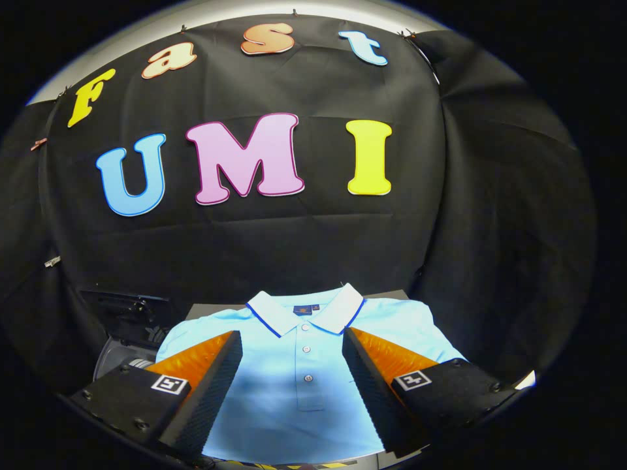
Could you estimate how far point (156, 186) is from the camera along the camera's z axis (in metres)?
0.539

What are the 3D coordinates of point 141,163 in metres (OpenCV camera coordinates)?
(-0.575, -0.289, 0.492)

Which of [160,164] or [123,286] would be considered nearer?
[160,164]

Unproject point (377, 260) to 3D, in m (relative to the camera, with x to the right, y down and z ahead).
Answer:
(0.253, 0.112, 0.802)

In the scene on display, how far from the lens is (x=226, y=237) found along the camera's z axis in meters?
0.655

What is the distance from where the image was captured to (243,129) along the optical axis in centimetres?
53.5

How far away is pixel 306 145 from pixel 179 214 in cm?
48.7

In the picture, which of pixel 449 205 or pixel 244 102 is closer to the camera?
pixel 244 102

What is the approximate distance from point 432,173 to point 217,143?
0.780 metres

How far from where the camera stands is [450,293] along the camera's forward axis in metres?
0.723

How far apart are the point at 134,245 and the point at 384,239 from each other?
97.1cm

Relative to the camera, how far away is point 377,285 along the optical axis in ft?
2.805

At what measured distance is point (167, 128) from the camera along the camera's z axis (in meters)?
0.471

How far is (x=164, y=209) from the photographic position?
0.574 metres

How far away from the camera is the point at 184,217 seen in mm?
600

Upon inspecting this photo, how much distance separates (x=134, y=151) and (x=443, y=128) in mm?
1154
